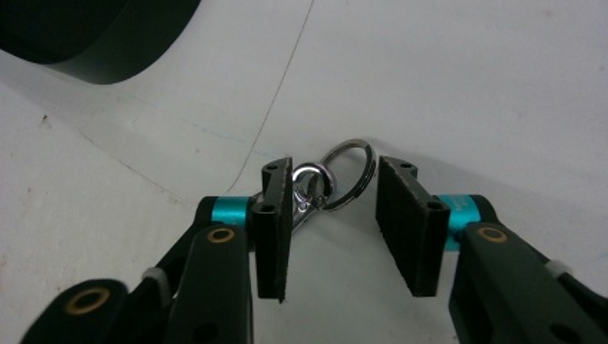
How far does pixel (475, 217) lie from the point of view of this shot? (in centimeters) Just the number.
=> 7.4
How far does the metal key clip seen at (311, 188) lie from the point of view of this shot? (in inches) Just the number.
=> 4.8
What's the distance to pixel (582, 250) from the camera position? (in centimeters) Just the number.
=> 9.3
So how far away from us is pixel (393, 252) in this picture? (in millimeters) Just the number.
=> 89
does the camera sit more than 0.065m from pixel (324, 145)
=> yep
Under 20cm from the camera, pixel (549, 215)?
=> yep
